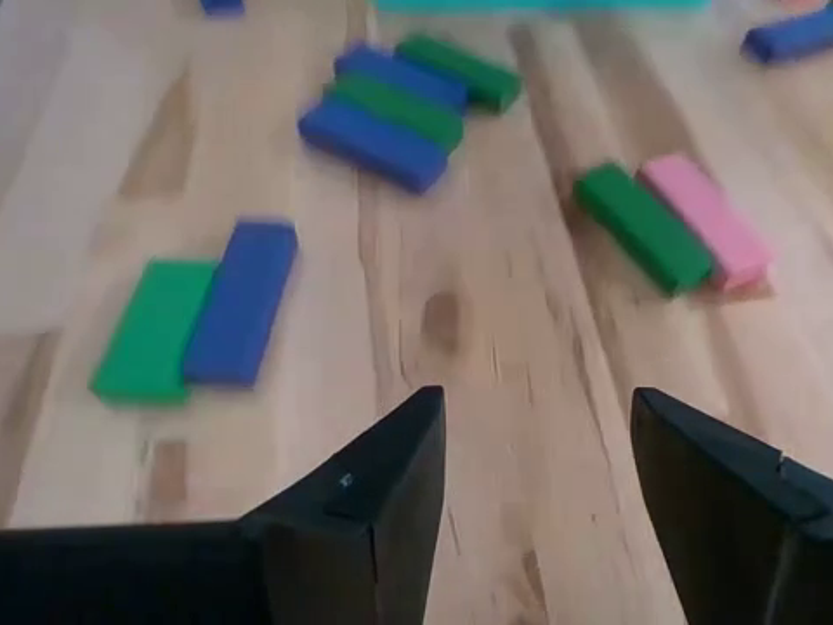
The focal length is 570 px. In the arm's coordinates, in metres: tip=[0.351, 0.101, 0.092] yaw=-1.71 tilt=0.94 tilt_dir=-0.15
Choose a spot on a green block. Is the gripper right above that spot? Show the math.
Green block: at (656, 240)
Spot straight below the gripper: (524, 530)
Gap right in the image ≈ 0.061 m
Gap up in the image ≈ 0.122 m
Image right, in the arm's axes = (cos(yaw), sin(yaw)) = (cos(-1.71), sin(-1.71)) = (-0.139, -0.990)
Image up, in the arm's axes = (-sin(yaw), cos(yaw)) = (0.990, -0.139)
Move = gap right × image right + gap up × image up = 0.061 × (-0.139, -0.990) + 0.122 × (0.990, -0.139) = (0.112, -0.077) m
New position = tip + move = (0.351, 0.101) + (0.112, -0.077) = (0.463, 0.024) m
Length of the move = √(0.112² + (-0.077)²) = 0.136 m
Lined up (within 0.02 m)? 0.136 ≥ 0.02, so no
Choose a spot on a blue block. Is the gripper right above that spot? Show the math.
Blue block: at (224, 353)
Spot straight below the gripper: (524, 530)
Gap right in the image ≈ -0.112 m
Gap up in the image ≈ 0.059 m
Image right, in the arm's axes = (cos(yaw), sin(yaw)) = (cos(-1.71), sin(-1.71)) = (-0.139, -0.990)
Image up, in the arm's axes = (-sin(yaw), cos(yaw)) = (0.990, -0.139)
Move = gap right × image right + gap up × image up = -0.112 × (-0.139, -0.990) + 0.059 × (0.990, -0.139) = (0.074, 0.103) m
New position = tip + move = (0.351, 0.101) + (0.074, 0.103) = (0.425, 0.204) m
Length of the move = √(0.074² + 0.103²) = 0.127 m
Lined up (within 0.02 m)? 0.127 ≥ 0.02, so no
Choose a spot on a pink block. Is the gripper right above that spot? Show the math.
Pink block: at (695, 200)
Spot straight below the gripper: (524, 530)
Gap right in the image ≈ 0.083 m
Gap up in the image ≈ 0.147 m
Image right, in the arm's axes = (cos(yaw), sin(yaw)) = (cos(-1.71), sin(-1.71)) = (-0.139, -0.990)
Image up, in the arm's axes = (-sin(yaw), cos(yaw)) = (0.990, -0.139)
Move = gap right × image right + gap up × image up = 0.083 × (-0.139, -0.990) + 0.147 × (0.990, -0.139) = (0.134, -0.103) m
New position = tip + move = (0.351, 0.101) + (0.134, -0.103) = (0.485, -0.002) m
Length of the move = √(0.134² + (-0.103)²) = 0.169 m
Lined up (within 0.02 m)? 0.169 ≥ 0.02, so no
